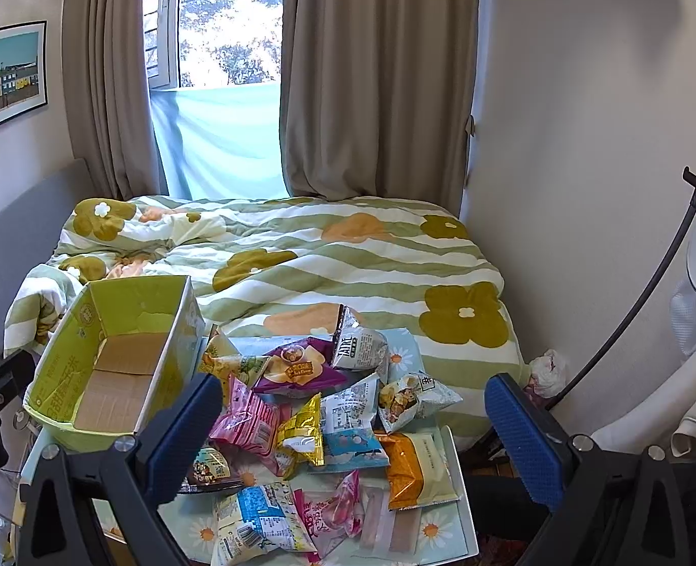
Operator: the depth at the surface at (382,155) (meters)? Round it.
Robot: 1.45 meters from the camera.
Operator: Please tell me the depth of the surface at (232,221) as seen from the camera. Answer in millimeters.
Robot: Roughly 1223 millimeters from the viewpoint.
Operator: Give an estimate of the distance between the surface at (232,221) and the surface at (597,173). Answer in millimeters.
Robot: 1324 millimeters
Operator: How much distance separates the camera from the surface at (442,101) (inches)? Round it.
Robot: Roughly 51 inches.
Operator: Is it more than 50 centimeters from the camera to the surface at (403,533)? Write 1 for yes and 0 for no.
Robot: 0
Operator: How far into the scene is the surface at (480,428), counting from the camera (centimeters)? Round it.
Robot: 71 centimeters, roughly.
